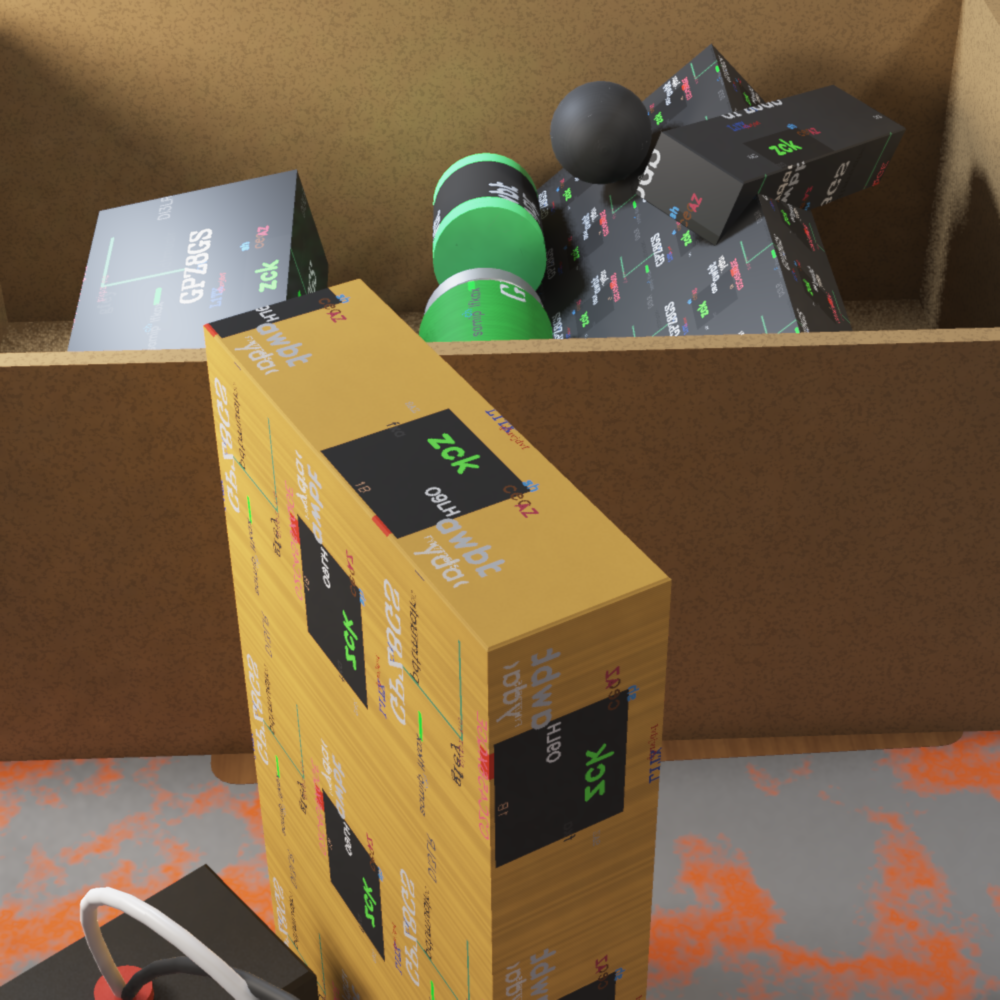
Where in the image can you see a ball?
[600,132]

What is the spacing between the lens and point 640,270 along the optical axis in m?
0.968

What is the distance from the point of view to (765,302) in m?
0.862

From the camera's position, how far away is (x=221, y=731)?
883 millimetres

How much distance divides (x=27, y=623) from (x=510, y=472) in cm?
37.2

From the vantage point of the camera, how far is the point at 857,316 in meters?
1.195

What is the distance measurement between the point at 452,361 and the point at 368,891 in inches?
8.88

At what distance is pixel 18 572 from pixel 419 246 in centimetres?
43.2

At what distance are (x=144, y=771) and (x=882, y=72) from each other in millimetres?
593

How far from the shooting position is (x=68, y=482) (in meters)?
0.793

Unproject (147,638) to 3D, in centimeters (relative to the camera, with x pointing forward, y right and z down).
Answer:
(84.7, -15.8, 6.2)

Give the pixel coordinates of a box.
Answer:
(434, 671)

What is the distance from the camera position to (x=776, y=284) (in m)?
0.864

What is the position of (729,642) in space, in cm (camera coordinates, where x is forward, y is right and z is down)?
(86.1, 10.5, 6.5)

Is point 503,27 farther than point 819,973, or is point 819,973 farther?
point 503,27

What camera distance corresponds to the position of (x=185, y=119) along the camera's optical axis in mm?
1118

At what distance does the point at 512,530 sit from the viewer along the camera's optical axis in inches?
20.45

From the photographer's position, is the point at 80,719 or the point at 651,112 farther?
the point at 651,112

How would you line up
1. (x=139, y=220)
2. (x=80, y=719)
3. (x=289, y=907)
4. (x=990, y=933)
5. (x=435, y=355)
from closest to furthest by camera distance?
(x=435, y=355)
(x=289, y=907)
(x=990, y=933)
(x=80, y=719)
(x=139, y=220)
